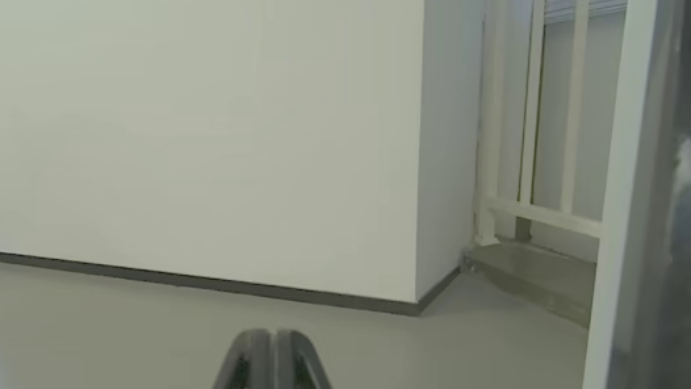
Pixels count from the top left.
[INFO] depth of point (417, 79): 1.6 meters
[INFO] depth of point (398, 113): 1.6 meters
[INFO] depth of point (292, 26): 1.7 meters
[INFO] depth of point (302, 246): 1.8 meters
